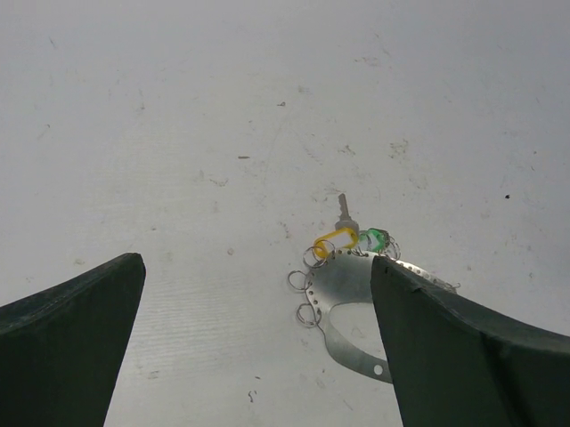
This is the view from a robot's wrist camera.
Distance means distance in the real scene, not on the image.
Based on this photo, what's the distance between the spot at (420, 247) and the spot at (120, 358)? about 36.1 centimeters
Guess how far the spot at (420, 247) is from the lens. about 42.4 centimeters
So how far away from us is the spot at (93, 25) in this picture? about 45.4 centimeters
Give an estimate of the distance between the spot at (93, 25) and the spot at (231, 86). about 18.2 centimeters
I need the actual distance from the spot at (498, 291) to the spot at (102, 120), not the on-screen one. about 46.3 centimeters
